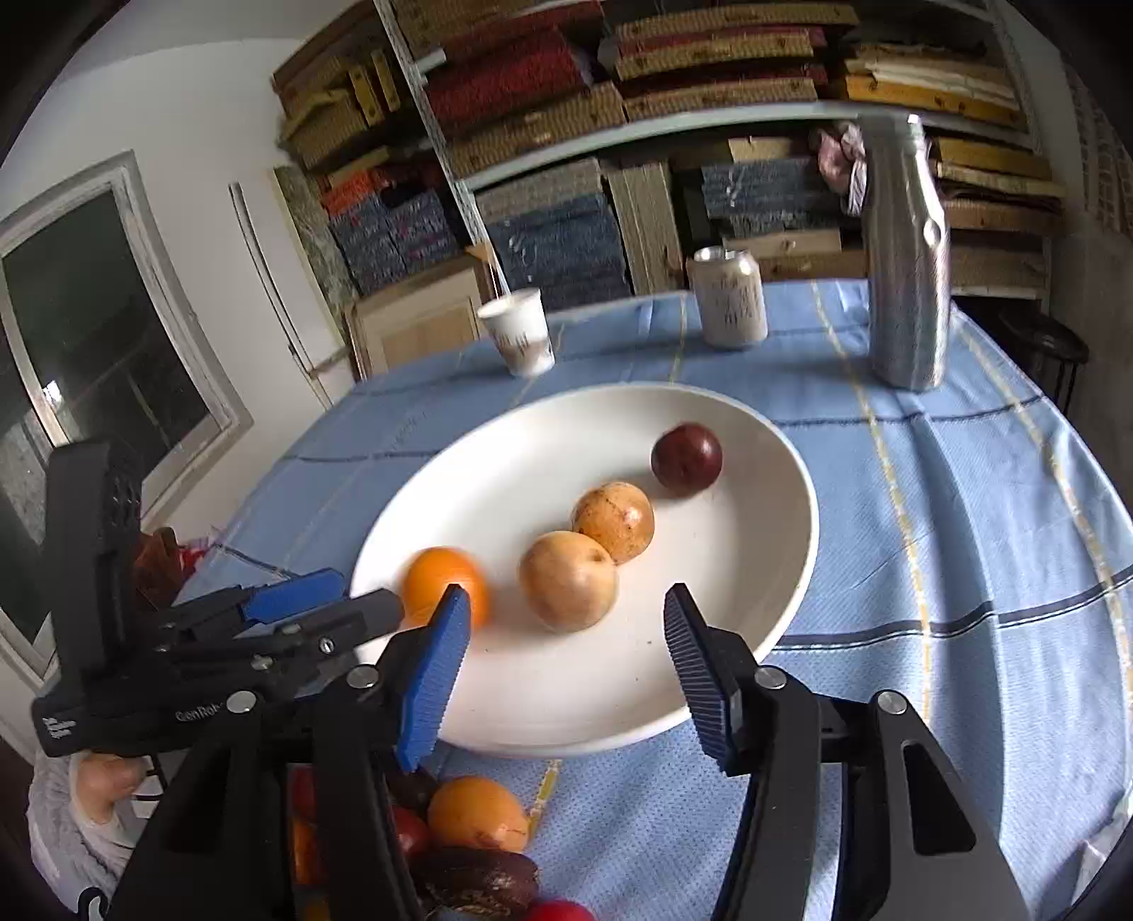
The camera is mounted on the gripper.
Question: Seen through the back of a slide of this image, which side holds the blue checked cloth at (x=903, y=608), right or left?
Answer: left

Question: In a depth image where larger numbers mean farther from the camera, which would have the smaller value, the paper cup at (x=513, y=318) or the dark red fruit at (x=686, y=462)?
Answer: the dark red fruit

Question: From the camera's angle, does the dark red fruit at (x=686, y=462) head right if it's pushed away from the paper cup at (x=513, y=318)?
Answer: yes

